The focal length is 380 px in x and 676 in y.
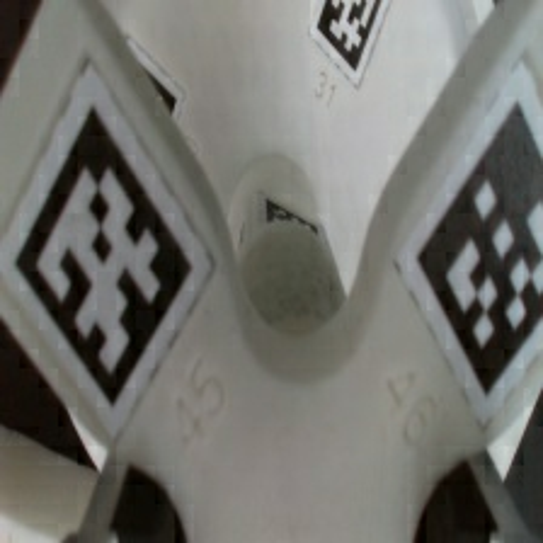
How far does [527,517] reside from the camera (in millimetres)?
220

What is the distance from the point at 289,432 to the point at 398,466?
2.0 cm

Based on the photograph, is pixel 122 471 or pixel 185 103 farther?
pixel 185 103

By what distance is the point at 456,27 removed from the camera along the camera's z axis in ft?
0.54

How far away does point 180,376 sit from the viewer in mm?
64

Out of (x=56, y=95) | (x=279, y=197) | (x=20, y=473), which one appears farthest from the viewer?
(x=20, y=473)

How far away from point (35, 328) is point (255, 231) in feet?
0.23

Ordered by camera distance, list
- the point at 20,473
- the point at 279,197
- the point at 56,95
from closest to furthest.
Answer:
the point at 56,95, the point at 279,197, the point at 20,473

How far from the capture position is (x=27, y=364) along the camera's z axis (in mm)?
186

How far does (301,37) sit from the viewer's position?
161mm

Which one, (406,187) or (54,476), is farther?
(54,476)

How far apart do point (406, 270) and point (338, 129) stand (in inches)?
4.50

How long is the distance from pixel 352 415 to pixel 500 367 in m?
0.03

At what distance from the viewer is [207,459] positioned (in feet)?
0.22

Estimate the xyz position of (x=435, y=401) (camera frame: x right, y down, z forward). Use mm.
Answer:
(28, 13, 66)

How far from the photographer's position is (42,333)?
6.1 cm

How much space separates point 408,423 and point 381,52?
119 millimetres

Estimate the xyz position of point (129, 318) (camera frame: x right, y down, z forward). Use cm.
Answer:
(-2.3, 0.5, 6.1)

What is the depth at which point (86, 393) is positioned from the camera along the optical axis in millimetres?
64

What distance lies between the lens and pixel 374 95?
16.7 cm

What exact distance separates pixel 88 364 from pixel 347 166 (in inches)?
5.19

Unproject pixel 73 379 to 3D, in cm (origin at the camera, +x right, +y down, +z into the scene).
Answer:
(-3.3, 1.0, 6.3)

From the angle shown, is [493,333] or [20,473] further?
[20,473]
